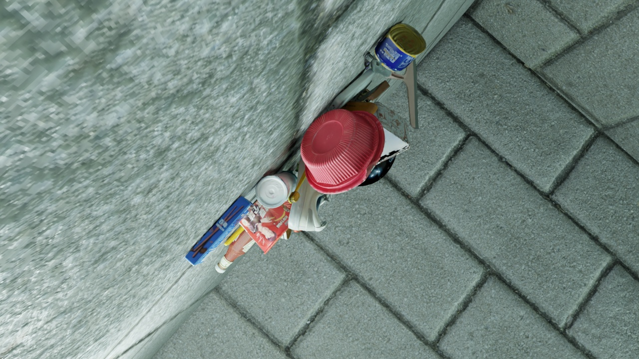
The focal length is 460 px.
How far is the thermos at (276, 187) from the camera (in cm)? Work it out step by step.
Edges: (255, 188), (295, 188)
Real size across the view ≈ 9.0 cm
Size in the image = 295 - 255 = 40 px
Depth = focal length × real size / size in the image = 460 × 9.0 / 40 = 103.5 cm
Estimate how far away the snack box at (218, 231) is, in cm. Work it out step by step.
Edges: (248, 200), (190, 263)
Real size across the view ≈ 16.7 cm
Size in the image = √((248 - 190)² + (263 - 200)²) = 86 px
Depth = focal length × real size / size in the image = 460 × 16.7 / 86 = 89.3 cm
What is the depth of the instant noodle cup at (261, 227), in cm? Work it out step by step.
Edges: (282, 206), (252, 239)
Real size across the view ≈ 11.4 cm
Size in the image = √((282 - 252)² + (239 - 206)²) = 45 px
Depth = focal length × real size / size in the image = 460 × 11.4 / 45 = 116.5 cm
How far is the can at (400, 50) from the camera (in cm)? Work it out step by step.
Edges: (382, 64), (416, 30)
Real size across the view ≈ 9.5 cm
Size in the image = √((416 - 382)² + (64 - 30)²) = 48 px
Depth = focal length × real size / size in the image = 460 × 9.5 / 48 = 91.0 cm
